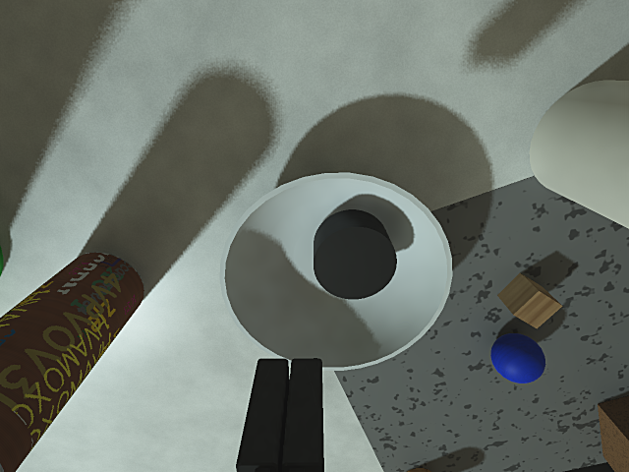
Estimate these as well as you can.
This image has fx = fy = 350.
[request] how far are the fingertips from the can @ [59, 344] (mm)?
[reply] roughly 127 mm
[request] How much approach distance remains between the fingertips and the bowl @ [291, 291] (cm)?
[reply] About 11.6 cm.
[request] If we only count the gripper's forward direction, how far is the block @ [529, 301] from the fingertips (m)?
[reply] Approximately 0.100 m.
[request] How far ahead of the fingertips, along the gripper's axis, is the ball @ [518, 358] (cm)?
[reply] The ball @ [518, 358] is 9.5 cm ahead.
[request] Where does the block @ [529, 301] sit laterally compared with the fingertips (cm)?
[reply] Best guess: 15.1 cm right.
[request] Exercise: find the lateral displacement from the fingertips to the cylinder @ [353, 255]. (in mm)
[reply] Approximately 31 mm right.
